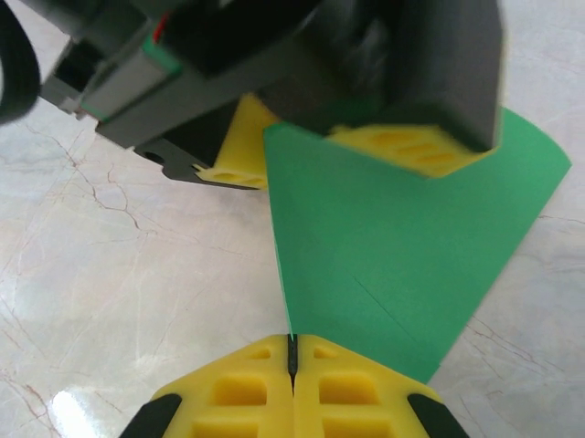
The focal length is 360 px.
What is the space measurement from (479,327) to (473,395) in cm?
2.2

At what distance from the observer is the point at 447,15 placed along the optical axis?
0.06 meters

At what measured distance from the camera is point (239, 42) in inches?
1.97

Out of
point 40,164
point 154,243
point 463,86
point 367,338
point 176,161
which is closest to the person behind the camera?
point 463,86

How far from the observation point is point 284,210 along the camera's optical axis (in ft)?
0.45

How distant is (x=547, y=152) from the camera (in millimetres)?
148

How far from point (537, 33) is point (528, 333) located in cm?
16.2

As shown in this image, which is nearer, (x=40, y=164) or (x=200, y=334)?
(x=200, y=334)

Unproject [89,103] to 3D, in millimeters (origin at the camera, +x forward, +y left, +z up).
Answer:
(75, 42, 25)

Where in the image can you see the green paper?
[394,265]

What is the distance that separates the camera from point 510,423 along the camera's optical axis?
0.11 metres

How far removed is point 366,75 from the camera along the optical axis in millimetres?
52

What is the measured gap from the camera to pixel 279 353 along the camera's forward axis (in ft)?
0.26

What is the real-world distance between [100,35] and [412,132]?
5.7 cm

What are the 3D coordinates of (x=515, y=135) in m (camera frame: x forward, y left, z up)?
(0.153, -0.097, 0.037)

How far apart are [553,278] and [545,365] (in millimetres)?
31

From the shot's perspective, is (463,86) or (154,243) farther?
(154,243)

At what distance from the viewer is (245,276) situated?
0.444ft
